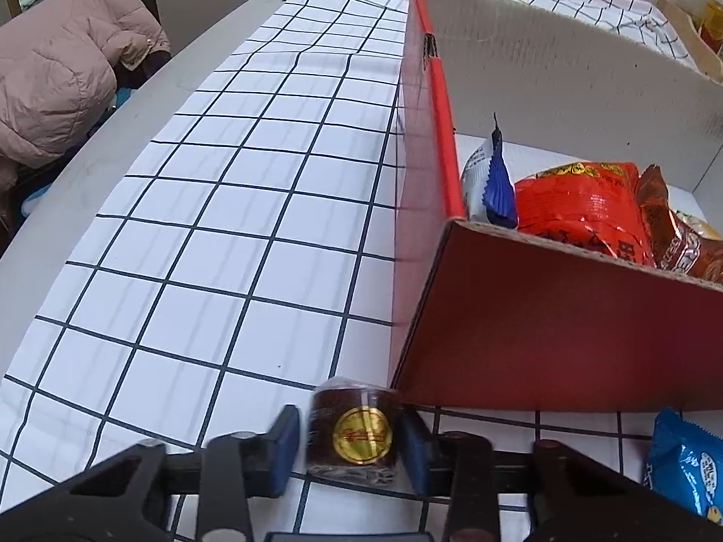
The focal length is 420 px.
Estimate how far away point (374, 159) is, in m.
0.257
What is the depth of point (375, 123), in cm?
28.0
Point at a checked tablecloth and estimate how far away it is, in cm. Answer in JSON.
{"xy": [218, 232], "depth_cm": 22.1}
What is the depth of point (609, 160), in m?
0.271
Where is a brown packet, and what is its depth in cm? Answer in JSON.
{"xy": [687, 243], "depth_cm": 16.1}
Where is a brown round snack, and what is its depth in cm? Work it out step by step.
Location: (355, 431)
Edges: (347, 479), (358, 384)
Span in the image = √((358 - 347)² + (479 - 384)²) = 96 px
Physical span ≈ 3.2 cm
Distance = focal length × physical span / span in the image = 420 × 3.2 / 96 = 14.0 cm
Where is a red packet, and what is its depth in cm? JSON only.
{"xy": [580, 209], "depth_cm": 14.7}
